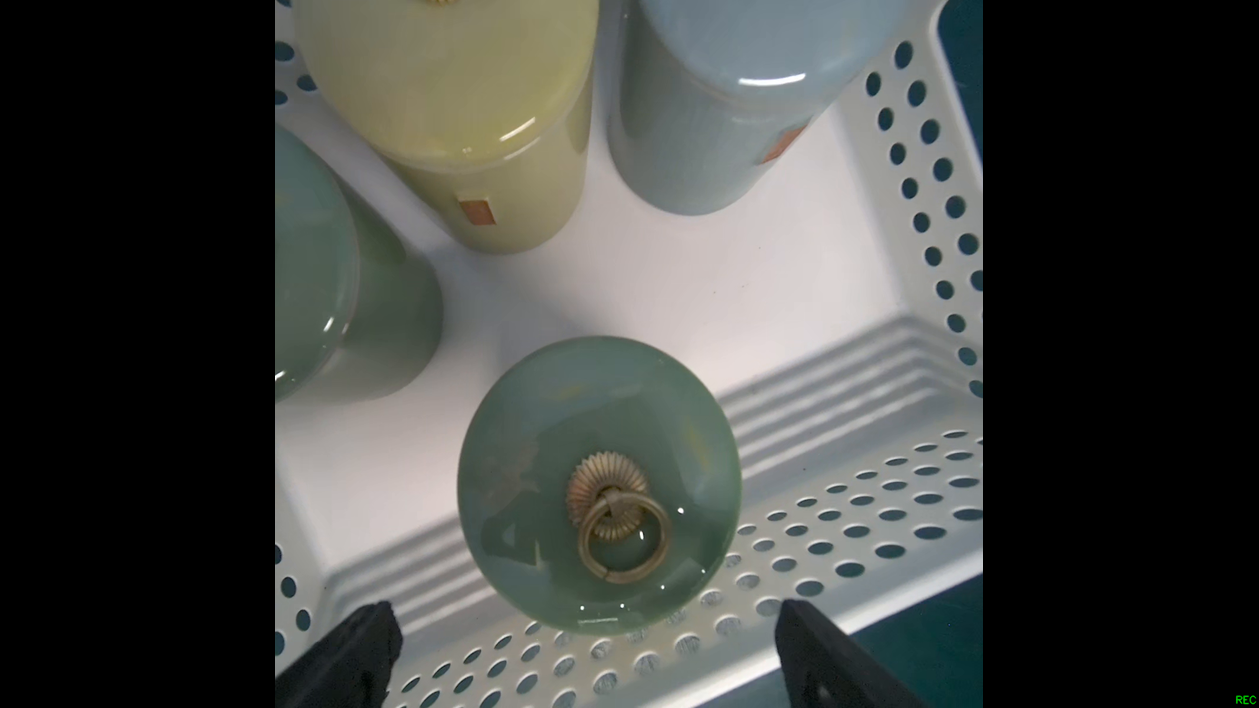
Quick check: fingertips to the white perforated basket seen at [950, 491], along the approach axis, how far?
5.3 cm.
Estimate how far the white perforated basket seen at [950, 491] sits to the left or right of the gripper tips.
Right: 13.5 cm.
